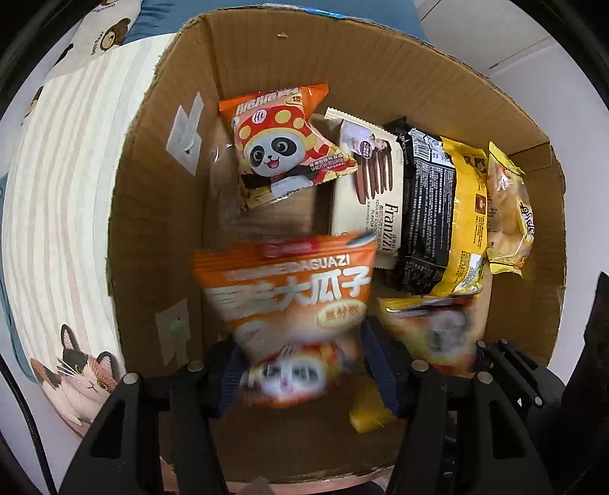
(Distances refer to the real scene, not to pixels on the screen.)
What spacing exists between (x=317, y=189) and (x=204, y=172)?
8.6 cm

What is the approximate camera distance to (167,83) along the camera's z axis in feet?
0.243

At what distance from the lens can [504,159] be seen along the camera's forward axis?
161mm

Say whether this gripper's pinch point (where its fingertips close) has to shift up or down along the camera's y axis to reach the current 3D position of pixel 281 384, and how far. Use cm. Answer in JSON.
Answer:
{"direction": "down", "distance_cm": 2.4}

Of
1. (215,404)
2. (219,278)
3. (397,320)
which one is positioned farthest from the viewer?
(397,320)

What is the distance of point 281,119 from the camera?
0.413ft

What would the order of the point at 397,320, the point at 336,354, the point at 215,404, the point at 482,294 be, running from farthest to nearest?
the point at 482,294
the point at 397,320
the point at 336,354
the point at 215,404

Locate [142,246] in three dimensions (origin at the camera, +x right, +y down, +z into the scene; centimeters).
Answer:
(-7.4, -0.7, 8.5)

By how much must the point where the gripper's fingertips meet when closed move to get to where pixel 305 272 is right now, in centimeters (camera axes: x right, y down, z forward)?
(-0.2, -3.0, -3.6)

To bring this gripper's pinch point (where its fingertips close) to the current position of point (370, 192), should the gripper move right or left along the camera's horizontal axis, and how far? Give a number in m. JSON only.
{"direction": "right", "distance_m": 0.041}

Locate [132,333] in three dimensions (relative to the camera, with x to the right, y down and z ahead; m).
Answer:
(-0.073, 0.030, 0.075)

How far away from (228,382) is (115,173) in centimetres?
8.9

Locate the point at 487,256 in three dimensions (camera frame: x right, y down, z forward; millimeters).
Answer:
(159, -4, 172)

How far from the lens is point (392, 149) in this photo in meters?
0.160

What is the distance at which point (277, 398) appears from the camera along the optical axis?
0.338ft

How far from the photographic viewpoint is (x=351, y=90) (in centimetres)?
14.4

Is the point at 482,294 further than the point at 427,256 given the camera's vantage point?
Yes

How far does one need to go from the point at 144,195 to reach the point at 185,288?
2.78 inches

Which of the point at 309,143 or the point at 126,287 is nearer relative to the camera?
the point at 126,287

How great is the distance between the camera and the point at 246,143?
5.21 inches

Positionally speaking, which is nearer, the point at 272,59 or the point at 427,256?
the point at 272,59

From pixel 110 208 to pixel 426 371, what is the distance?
12.9 centimetres

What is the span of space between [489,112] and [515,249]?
129 millimetres

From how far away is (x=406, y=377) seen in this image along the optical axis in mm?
73

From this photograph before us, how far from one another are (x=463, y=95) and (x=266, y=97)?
149mm

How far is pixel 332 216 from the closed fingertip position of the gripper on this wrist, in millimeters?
71

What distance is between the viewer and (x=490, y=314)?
22.9cm
